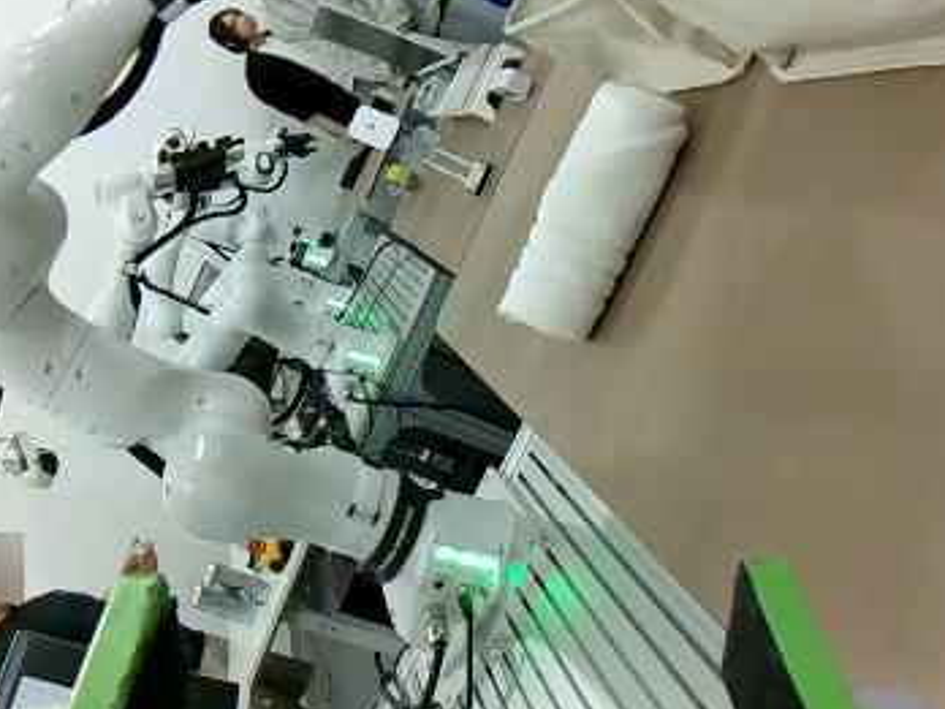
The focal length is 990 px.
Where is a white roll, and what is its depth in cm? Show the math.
Location: (609, 177)
Edge pixels: (538, 328), (649, 92)
Apparent span = √((649 − 538)² + (328 − 92)²) = 261 px
Physical span ≈ 20.3 cm
Depth = focal length × physical span ÷ apparent span = 990 × 20.3 ÷ 261 = 77.0 cm
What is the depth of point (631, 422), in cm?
66.3
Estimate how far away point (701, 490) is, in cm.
54.8
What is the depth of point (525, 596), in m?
1.03
